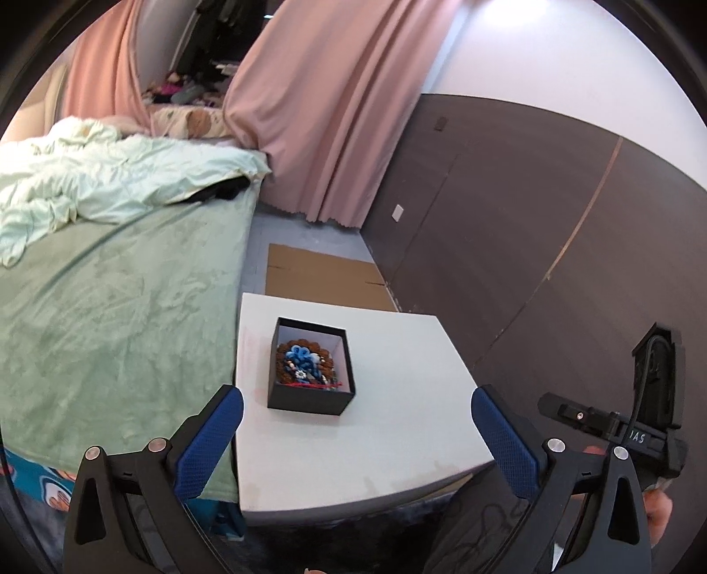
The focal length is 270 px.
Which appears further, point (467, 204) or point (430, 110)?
point (430, 110)

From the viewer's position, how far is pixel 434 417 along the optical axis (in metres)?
0.416

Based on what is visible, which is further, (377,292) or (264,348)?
(377,292)

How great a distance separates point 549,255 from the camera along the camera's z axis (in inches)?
27.07

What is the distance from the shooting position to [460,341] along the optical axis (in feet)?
3.347

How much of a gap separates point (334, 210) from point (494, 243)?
1244 millimetres

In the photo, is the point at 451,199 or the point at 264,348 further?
the point at 451,199

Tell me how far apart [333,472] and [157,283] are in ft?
1.423

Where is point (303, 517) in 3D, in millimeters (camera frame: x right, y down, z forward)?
(-80, 322, 318)

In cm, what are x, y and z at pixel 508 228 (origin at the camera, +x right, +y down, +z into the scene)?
(55.9, -28.7, 85.0)

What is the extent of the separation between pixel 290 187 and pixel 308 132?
1.328 ft

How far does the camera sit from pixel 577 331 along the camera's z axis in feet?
1.902

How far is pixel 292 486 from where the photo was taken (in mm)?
258

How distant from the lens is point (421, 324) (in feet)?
2.012

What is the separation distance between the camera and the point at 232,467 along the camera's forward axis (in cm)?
25.3

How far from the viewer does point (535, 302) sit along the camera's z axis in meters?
0.730

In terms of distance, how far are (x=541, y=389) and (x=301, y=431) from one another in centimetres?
72.7

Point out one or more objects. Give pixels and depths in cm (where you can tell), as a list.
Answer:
- dark wall panel [530, 221]: 76.0 cm
- green blanket [111, 309]
- white table [389, 442]: 35.4 cm
- small black box [309, 400]: 32.6 cm
